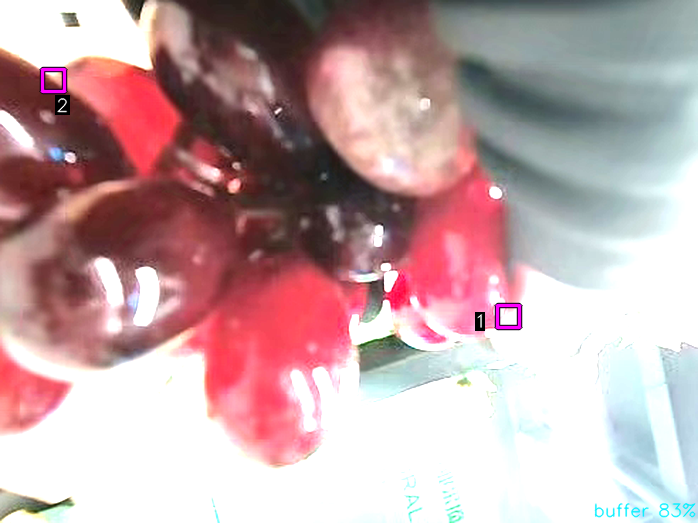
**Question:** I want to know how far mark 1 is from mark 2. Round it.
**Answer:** Roughly 8 centimeters

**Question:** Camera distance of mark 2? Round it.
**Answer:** Roughly 7 centimeters

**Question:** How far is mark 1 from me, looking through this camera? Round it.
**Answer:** Roughly 8 centimeters

